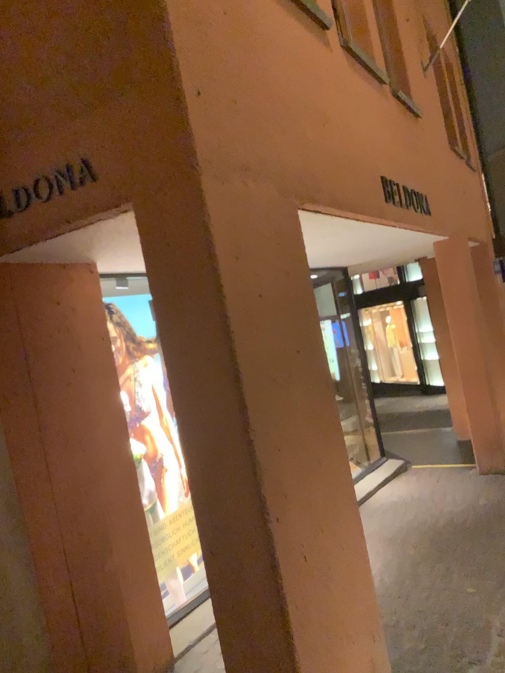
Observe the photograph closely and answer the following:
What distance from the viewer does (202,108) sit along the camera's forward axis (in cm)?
187

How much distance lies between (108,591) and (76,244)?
1648 millimetres

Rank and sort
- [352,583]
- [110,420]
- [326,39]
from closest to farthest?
[352,583]
[110,420]
[326,39]

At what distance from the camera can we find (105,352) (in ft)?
9.69

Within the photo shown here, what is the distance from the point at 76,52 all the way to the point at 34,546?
77.6 inches

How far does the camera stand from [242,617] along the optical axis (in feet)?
6.08

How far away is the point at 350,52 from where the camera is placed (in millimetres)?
3492

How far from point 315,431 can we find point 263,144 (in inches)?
45.0

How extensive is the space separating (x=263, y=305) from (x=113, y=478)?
4.60ft

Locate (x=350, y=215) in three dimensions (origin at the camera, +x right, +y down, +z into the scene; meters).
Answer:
(0.55, -0.63, 3.15)

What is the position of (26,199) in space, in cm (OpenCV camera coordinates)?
(-86, -50, 216)

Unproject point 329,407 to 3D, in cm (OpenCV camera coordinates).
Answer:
(32, 32, 230)

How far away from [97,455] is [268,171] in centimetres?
160

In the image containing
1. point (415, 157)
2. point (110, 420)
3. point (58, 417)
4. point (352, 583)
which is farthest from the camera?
point (415, 157)

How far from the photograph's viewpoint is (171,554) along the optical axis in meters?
3.88

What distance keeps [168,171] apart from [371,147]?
2.20 metres

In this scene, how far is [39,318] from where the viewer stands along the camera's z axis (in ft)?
8.49

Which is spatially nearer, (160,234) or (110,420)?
(160,234)

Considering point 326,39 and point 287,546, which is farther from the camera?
point 326,39

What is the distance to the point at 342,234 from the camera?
408cm

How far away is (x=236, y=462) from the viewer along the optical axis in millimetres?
1813

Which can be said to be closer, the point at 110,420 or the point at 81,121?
the point at 81,121

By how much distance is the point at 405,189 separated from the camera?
166 inches
